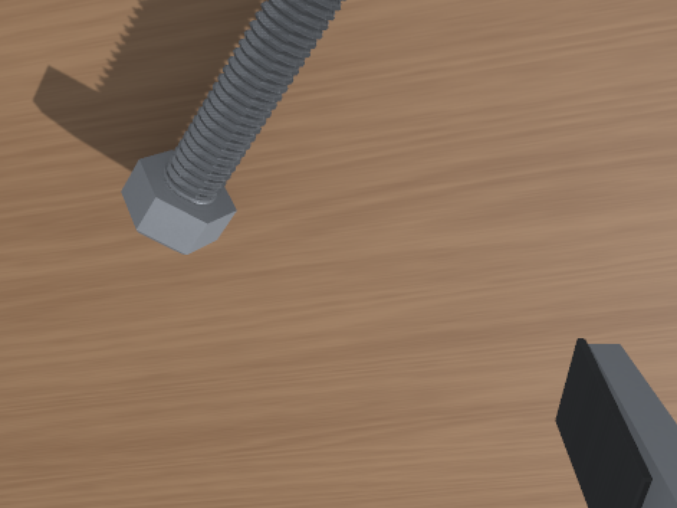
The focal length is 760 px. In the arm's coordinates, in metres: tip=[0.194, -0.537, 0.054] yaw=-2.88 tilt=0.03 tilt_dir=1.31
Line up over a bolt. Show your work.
Bolt: pixel (237, 105)
Where the gripper would land: (266, 121)
Error right in the image ≈ -0.005 m
Error up in the image ≈ 0.013 m
Image right, in the arm's axes = (cos(yaw), sin(yaw)) = (cos(-2.88), sin(-2.88)) = (-0.966, -0.259)
Image up, in the arm's axes = (-sin(yaw), cos(yaw)) = (0.259, -0.966)
Move = error right · image right + error up · image up = -0.005 · (-0.966, -0.259) + 0.013 · (0.259, -0.966) = (0.008, -0.011) m
Goal = tip + move = (0.194, -0.537) + (0.008, -0.011) = (0.202, -0.548) m
Distance to move = √(0.008² + (-0.011)²) = 0.014 m
Lined up already (within 0.02 m)? 0.014 < 0.02, so yes
